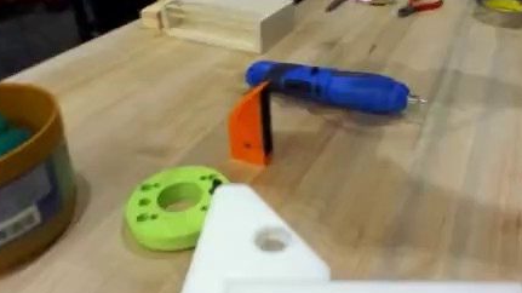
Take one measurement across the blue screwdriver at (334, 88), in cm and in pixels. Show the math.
Actual size ≈ 4.2 cm
Opposite edges: (331, 104), (338, 69)
Size in pixels = sqrt((338 - 331)^2 + (104 - 69)^2) = 36 px
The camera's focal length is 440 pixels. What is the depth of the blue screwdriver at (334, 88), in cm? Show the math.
Distance from the camera = focal length * actual size / size in pixels = 440 * 4.2 / 36 = 51.3 cm
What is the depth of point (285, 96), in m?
0.567
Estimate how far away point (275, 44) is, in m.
0.703
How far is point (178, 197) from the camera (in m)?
0.397
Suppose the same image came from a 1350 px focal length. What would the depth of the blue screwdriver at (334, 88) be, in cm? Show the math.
Distance from the camera = focal length * actual size / size in pixels = 1350 * 4.2 / 36 = 157.5 cm
